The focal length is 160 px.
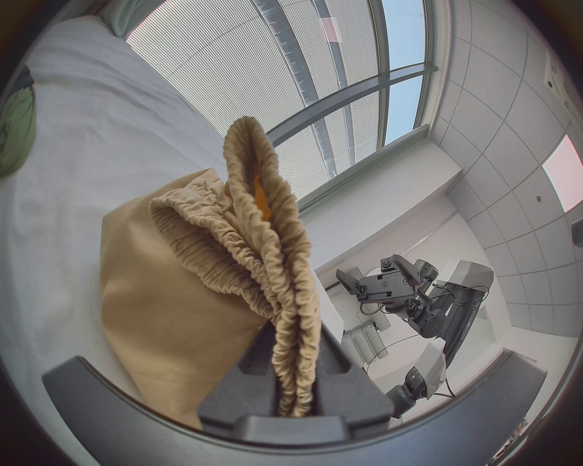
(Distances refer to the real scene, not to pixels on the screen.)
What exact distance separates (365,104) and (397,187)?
3.740 feet

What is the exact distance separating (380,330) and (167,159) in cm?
268.6

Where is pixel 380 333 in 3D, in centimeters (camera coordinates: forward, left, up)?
(187.4, -130.2, -147.6)

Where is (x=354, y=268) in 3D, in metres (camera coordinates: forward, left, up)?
(2.162, -0.912, -0.512)

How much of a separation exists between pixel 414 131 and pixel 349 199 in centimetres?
159.0

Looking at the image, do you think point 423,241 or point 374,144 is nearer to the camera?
point 374,144

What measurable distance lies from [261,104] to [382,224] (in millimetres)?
1860

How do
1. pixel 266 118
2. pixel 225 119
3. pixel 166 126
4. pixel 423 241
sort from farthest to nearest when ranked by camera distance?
pixel 423 241 → pixel 266 118 → pixel 225 119 → pixel 166 126

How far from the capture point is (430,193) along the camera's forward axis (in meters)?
1.70

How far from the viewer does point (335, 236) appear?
200.9cm

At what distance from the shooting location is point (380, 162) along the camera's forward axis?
1952 mm

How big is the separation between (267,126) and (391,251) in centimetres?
252.3

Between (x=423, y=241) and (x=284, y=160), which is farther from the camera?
(x=423, y=241)

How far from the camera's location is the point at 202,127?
0.66 meters

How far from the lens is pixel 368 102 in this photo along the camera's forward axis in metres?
1.27

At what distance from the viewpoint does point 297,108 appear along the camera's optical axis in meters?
1.17

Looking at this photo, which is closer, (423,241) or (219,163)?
(219,163)

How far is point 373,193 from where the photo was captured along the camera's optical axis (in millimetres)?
1936

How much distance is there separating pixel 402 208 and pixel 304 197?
1.31 m

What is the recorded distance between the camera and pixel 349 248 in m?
1.93

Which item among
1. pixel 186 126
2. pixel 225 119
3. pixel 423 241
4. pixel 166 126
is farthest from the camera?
pixel 423 241

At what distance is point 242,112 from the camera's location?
3.274 feet

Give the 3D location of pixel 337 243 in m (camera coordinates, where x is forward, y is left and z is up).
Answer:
(1.987, -0.593, -0.130)
